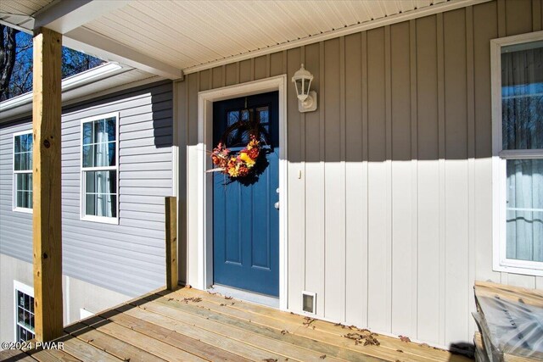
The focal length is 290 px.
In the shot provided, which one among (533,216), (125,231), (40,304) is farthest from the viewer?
(125,231)

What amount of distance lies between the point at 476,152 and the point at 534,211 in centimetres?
51

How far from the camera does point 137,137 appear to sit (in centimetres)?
392

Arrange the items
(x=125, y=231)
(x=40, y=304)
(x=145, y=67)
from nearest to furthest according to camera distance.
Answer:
(x=40, y=304) → (x=145, y=67) → (x=125, y=231)

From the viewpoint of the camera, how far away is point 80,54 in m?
10.1

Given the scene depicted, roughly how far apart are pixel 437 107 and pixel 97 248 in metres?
4.78

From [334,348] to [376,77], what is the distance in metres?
2.09

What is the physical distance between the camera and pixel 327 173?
2557mm

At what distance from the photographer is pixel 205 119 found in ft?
10.7

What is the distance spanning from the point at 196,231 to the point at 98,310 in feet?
8.40

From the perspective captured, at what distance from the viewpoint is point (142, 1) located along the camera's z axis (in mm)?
2109

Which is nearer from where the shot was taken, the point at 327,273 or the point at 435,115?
the point at 435,115

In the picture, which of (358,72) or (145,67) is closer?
(358,72)

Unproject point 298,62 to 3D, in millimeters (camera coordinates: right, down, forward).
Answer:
(246, -1093, 2693)

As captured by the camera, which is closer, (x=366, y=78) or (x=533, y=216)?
(x=533, y=216)

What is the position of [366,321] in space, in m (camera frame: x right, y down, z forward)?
(0.77, 1.14, 2.37)

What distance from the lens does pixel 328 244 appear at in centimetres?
254

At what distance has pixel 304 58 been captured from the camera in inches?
105

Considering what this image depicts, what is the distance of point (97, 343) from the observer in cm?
224

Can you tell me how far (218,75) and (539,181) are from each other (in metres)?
2.88

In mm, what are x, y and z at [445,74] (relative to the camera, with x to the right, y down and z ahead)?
(1258, -771, 2111)

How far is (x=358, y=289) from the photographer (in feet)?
7.88

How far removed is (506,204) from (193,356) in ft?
7.83
